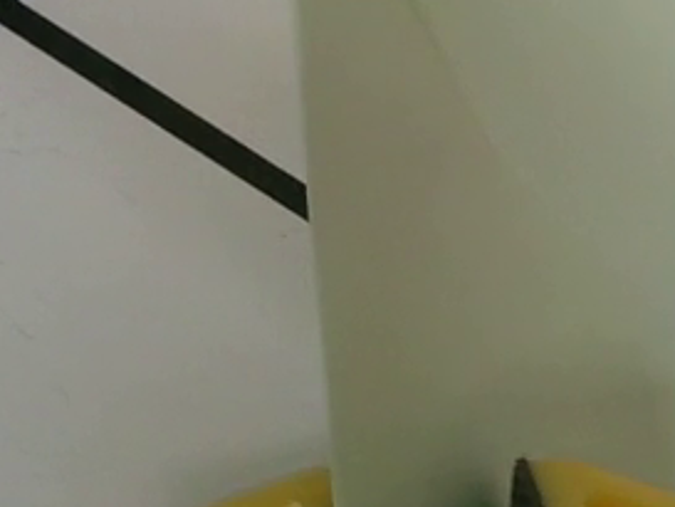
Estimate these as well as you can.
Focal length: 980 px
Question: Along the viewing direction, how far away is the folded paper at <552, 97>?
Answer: 10.9 cm

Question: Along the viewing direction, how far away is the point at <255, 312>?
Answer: 11.7 cm

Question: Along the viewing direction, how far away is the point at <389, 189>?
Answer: 8.9 cm

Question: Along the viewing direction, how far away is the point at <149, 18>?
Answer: 12.6 cm

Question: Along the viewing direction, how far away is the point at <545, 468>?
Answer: 8.8 cm

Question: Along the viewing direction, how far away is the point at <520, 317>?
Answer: 10.4 cm

